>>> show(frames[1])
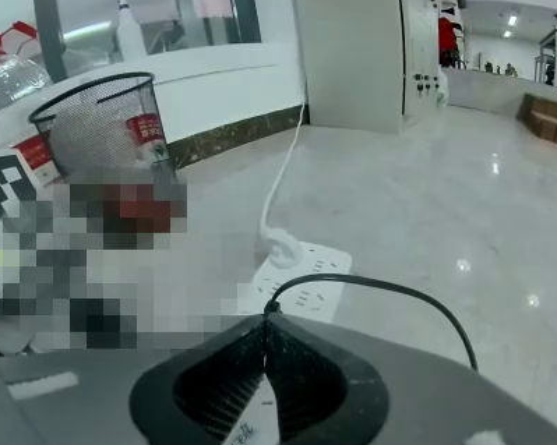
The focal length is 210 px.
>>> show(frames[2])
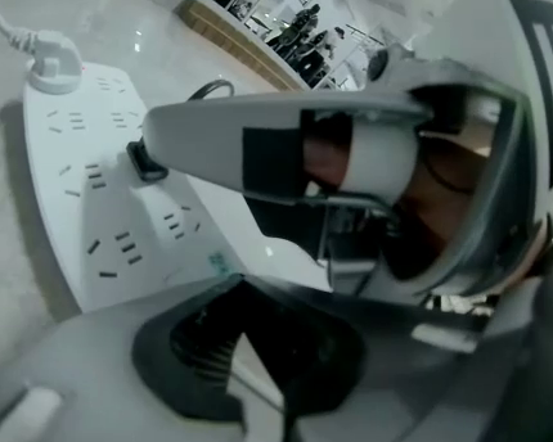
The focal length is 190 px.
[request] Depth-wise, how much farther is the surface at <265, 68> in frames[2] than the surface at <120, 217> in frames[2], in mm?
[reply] 1280 millimetres
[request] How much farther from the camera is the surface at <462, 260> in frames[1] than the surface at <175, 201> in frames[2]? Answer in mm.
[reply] 111 millimetres
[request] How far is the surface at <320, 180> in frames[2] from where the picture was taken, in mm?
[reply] 71 millimetres
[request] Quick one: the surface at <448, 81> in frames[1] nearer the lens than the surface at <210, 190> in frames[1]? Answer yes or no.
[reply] No
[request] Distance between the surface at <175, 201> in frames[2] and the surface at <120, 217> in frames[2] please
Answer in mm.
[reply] 37 millimetres
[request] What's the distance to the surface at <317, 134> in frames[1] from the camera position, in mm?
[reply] 769 millimetres
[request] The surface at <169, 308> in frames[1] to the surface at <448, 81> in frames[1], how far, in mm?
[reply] 2110 millimetres
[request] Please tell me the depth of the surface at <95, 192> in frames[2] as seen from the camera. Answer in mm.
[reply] 68 millimetres
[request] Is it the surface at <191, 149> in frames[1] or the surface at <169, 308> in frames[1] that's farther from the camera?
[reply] The surface at <191, 149> in frames[1]
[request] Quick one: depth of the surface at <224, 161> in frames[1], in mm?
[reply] 646 millimetres
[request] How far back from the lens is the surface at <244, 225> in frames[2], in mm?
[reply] 202 millimetres
